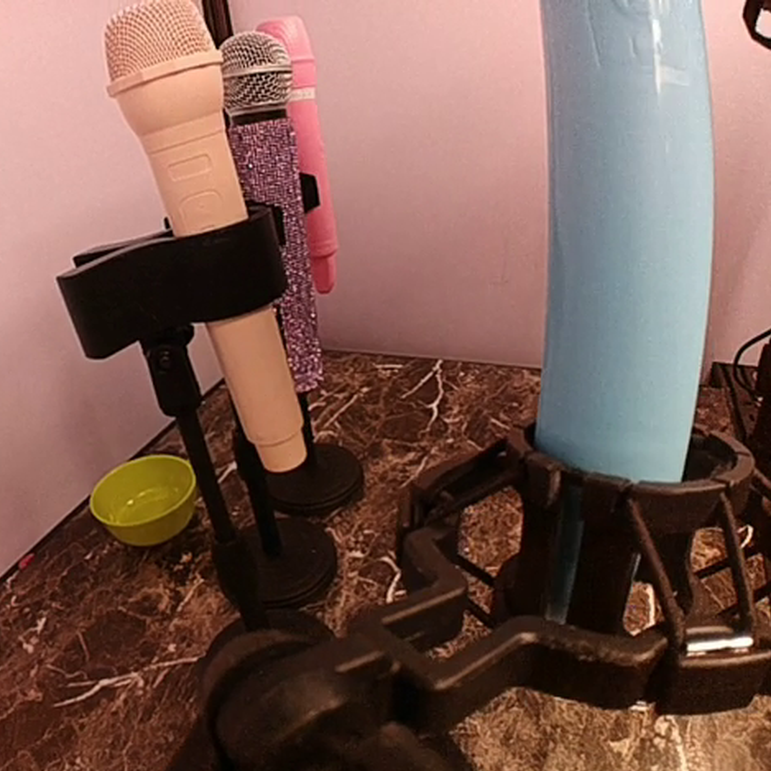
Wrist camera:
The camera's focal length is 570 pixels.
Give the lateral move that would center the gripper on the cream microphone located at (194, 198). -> 4.8 centimetres to the left
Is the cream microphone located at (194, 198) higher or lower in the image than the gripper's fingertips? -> Higher
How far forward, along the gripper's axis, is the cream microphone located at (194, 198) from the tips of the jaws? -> Roughly 17.1 centimetres
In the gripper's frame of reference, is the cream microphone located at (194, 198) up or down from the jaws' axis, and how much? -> 7.2 centimetres up
